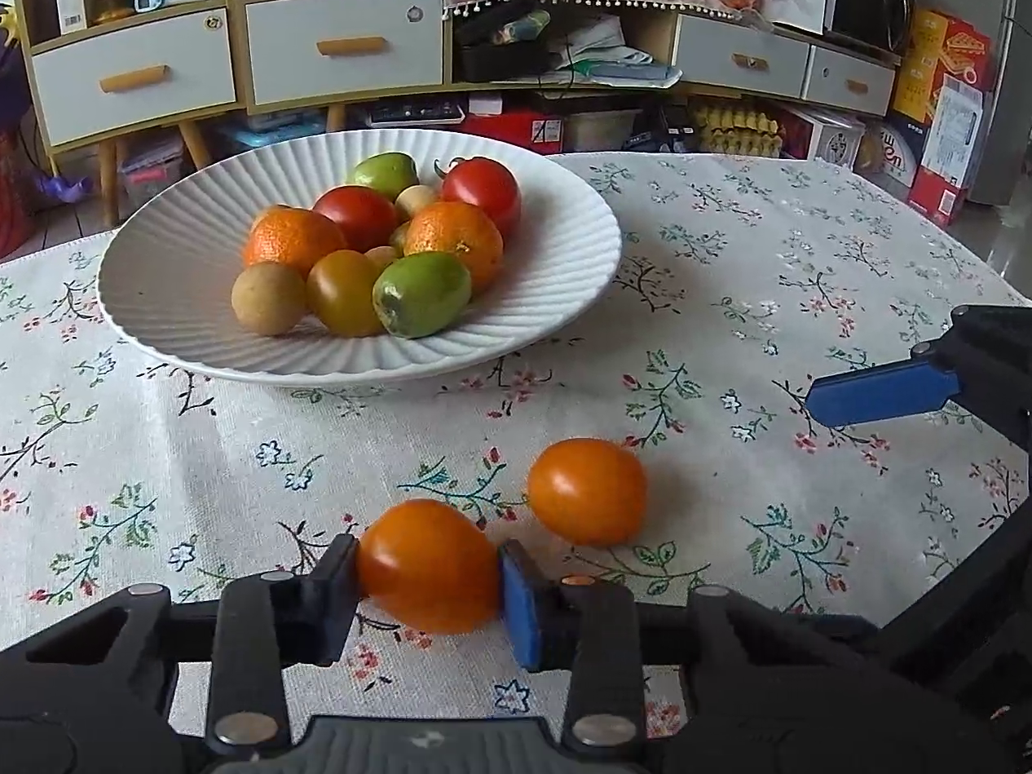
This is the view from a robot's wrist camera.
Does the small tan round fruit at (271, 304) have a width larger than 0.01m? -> yes
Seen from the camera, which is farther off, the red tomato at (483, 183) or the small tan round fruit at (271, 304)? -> the red tomato
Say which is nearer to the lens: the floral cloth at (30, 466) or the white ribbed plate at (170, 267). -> the floral cloth
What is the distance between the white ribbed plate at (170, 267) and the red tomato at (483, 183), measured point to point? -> 5.2in
